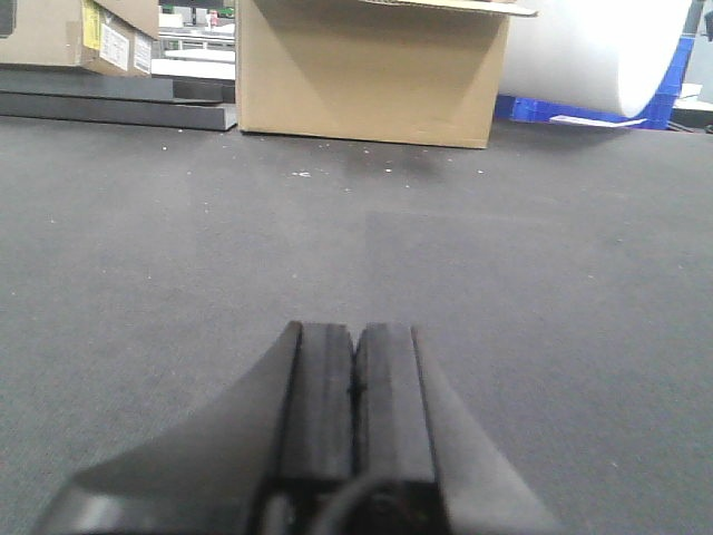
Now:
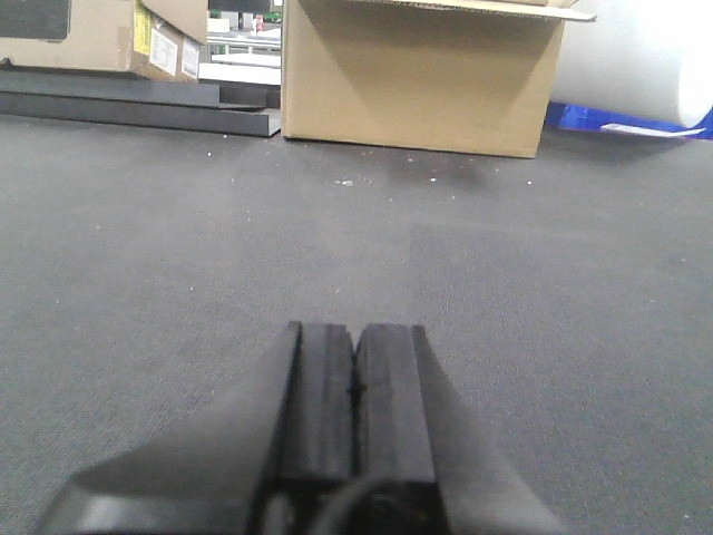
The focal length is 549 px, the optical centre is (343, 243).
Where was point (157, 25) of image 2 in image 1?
[107, 19]
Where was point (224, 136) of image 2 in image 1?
[179, 130]
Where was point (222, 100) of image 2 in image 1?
[176, 95]
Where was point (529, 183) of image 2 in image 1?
[480, 172]
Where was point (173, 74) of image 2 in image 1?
[125, 68]
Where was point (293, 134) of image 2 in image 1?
[250, 127]
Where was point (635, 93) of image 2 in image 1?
[578, 85]
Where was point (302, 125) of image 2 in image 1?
[258, 119]
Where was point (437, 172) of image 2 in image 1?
[392, 163]
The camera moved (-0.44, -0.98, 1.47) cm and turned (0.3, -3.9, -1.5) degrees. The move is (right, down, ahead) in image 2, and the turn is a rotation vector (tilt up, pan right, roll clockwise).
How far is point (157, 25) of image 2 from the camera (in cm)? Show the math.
Same point in image 1: (107, 19)
Lens distortion: small
Without the rotation = (107, 19) rotated by (-0.3, 3.9, 1.5) degrees = (156, 23)
Disparity in y = 23 - 25 = -2 px, too small to triangulate
Estimated depth ~ 95.6 cm
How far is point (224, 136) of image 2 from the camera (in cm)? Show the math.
Same point in image 1: (179, 130)
Lens distortion: small
Without the rotation = (179, 130) rotated by (-0.3, 3.9, 1.5) degrees = (222, 131)
Disparity in y = 131 - 136 = -5 px, too small to triangulate
Estimated depth ~ 93.3 cm
